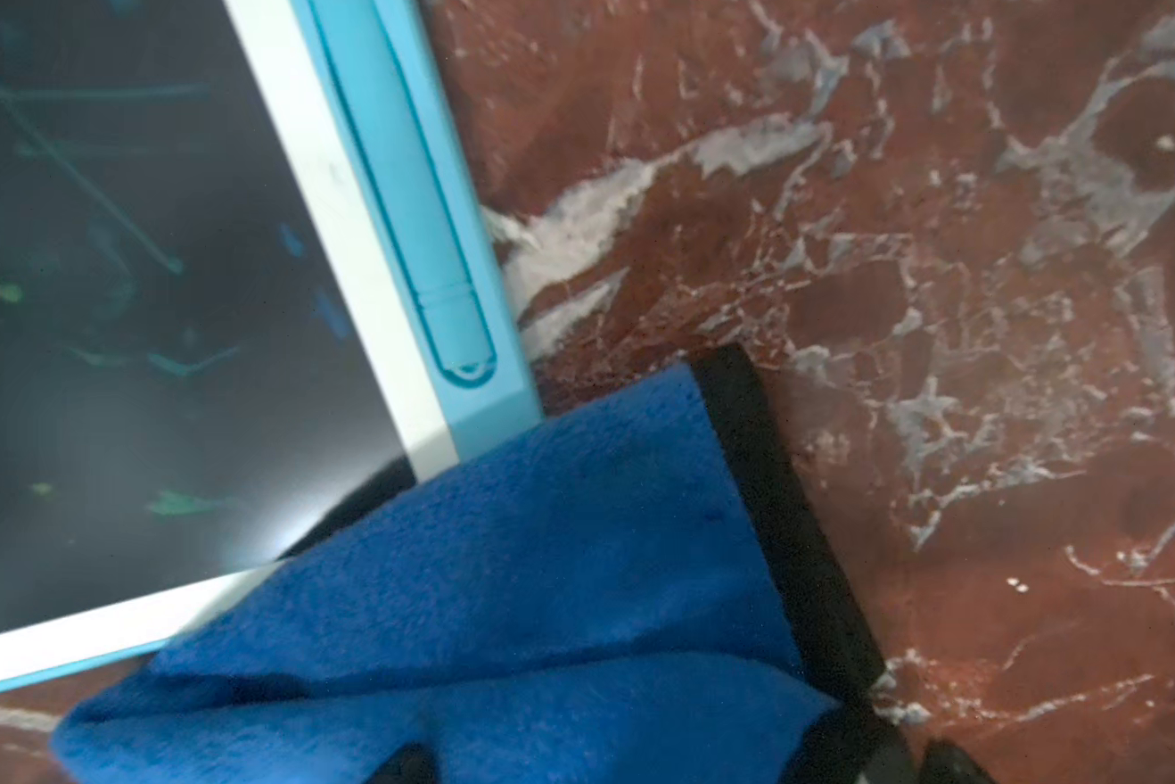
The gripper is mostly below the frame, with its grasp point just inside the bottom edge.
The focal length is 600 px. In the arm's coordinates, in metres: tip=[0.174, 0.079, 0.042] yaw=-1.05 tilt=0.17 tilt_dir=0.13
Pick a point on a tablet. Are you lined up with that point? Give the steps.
Tablet: pixel (175, 330)
Where the gripper would land: (678, 764)
Gap right in the image ≈ -0.083 m
Gap up in the image ≈ 0.061 m
Image right, in the arm's axes = (cos(yaw), sin(yaw)) = (cos(-1.05), sin(-1.05)) = (0.498, -0.867)
Image up, in the arm's axes = (-sin(yaw), cos(yaw)) = (0.867, 0.498)
Move = gap right × image right + gap up × image up = -0.083 × (0.498, -0.867) + 0.061 × (0.867, 0.498) = (0.012, 0.102) m
Goal = tip + move = (0.174, 0.079) + (0.012, 0.102) = (0.186, 0.181) m
Distance to move = √(0.012² + 0.102²) = 0.103 m
Lined up (within 0.02 m)? 0.103 ≥ 0.02, so no
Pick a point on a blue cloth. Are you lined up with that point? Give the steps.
Blue cloth: pixel (543, 623)
Where the gripper would land: (678, 764)
Gap right in the image ≈ -0.022 m
Gap up in the image ≈ 0.016 m
Image right, in the arm's axes = (cos(yaw), sin(yaw)) = (cos(-1.05), sin(-1.05)) = (0.498, -0.867)
Image up, in the arm's axes = (-sin(yaw), cos(yaw)) = (0.867, 0.498)
Move = gap right × image right + gap up × image up = -0.022 × (0.498, -0.867) + 0.016 × (0.867, 0.498) = (0.003, 0.027) m
Goal = tip + move = (0.174, 0.079) + (0.003, 0.027) = (0.177, 0.106) m
Distance to move = √(0.003² + 0.027²) = 0.027 m
Lined up (within 0.02 m)? 0.027 ≥ 0.02, so no
